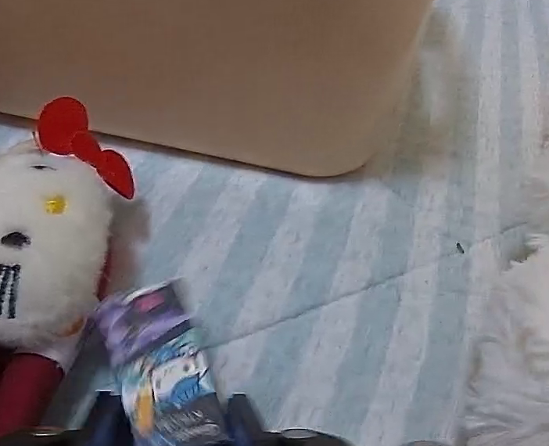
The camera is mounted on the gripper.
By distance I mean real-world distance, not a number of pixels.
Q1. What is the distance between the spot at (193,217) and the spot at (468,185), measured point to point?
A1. Approximately 0.120 m.

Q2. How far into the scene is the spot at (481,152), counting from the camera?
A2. Approximately 0.262 m.

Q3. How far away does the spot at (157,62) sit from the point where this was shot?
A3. Approximately 0.200 m.

